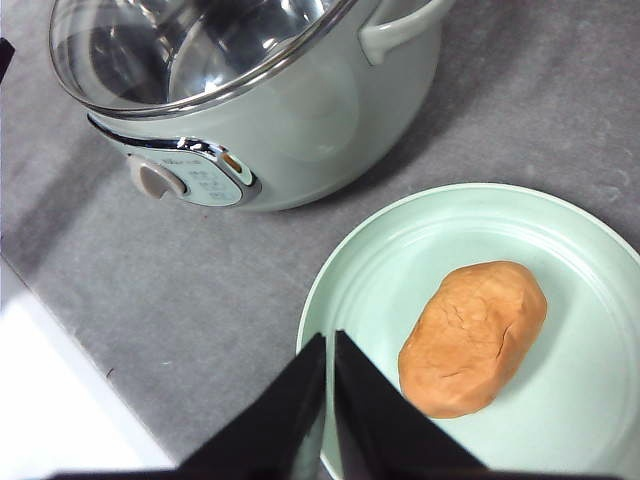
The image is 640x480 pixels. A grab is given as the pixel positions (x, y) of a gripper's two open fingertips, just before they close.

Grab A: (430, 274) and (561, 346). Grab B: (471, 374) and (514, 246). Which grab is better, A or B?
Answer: A

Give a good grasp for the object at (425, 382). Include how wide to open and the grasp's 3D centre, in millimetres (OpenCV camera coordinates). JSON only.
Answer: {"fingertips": [[415, 302], [540, 379]], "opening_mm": 74, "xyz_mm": [78, 54, 245]}

